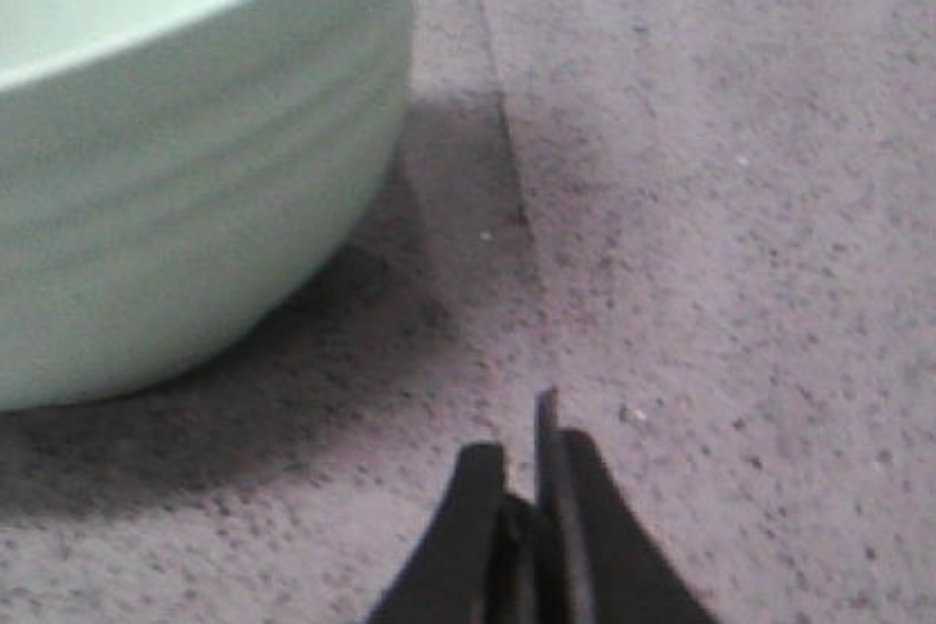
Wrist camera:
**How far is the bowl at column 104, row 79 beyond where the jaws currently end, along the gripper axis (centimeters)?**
7.8 cm

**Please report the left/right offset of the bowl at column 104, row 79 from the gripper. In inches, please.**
2.7 in to the left

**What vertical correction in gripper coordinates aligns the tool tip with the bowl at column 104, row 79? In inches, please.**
1.1 in up

